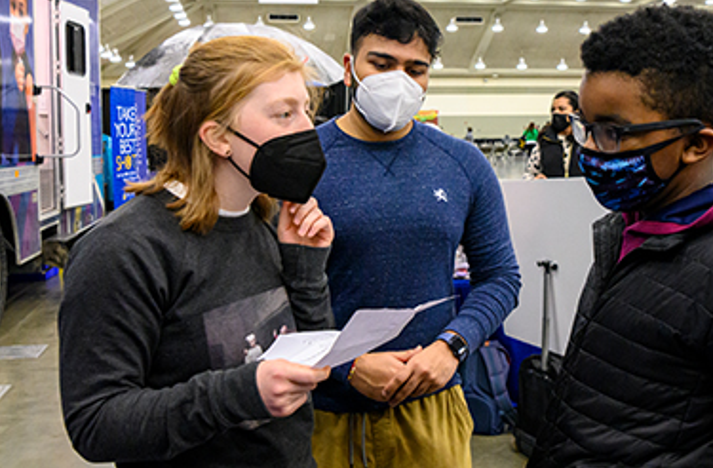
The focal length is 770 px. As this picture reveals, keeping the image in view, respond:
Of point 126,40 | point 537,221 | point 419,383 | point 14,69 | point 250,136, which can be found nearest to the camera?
point 250,136

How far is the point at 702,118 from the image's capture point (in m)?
1.13

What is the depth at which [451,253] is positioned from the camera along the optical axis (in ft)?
6.12

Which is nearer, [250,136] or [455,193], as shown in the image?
[250,136]

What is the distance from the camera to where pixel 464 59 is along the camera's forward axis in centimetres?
3219

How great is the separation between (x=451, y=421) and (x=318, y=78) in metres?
0.88

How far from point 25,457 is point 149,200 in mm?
3205

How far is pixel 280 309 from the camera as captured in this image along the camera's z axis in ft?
4.65

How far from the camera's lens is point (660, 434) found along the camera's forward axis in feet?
3.62

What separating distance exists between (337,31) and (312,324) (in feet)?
91.9

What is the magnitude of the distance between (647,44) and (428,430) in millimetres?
1046

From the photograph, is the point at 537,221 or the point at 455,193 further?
the point at 537,221

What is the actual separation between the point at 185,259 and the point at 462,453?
949 millimetres

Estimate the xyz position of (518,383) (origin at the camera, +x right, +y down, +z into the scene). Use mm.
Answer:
(873, 803, 4112)

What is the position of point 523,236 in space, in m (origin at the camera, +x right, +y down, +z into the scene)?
(0.85, 0.01, 3.86)

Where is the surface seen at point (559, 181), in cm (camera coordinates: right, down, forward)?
(96, -25, 358)

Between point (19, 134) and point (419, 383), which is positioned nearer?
point (419, 383)

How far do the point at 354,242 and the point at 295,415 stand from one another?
1.69 ft

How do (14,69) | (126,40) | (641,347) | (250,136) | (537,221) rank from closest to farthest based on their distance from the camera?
(641,347), (250,136), (537,221), (14,69), (126,40)

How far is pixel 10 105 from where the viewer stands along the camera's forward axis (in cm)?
552

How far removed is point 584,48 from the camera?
3.90 ft

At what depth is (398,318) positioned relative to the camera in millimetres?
1218

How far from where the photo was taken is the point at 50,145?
6631 mm
